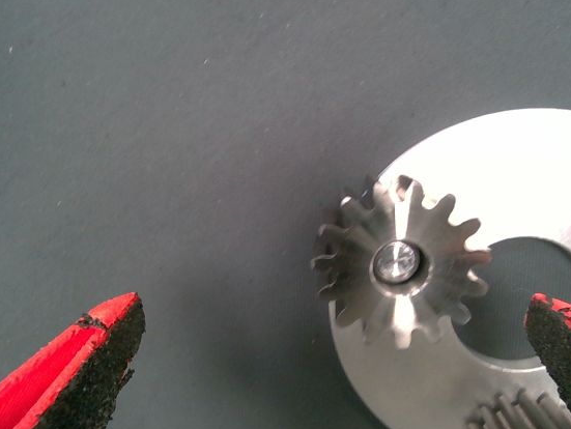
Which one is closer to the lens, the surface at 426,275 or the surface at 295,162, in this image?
The surface at 426,275.
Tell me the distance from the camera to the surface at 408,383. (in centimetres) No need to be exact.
About 14 cm.
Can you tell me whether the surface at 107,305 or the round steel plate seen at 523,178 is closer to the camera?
The surface at 107,305.
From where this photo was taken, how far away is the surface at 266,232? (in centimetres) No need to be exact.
About 15 cm.
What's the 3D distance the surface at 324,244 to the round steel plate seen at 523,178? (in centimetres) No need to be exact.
About 7 cm.
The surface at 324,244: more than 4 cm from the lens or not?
Yes.
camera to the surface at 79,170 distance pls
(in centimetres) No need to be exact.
About 15 cm.
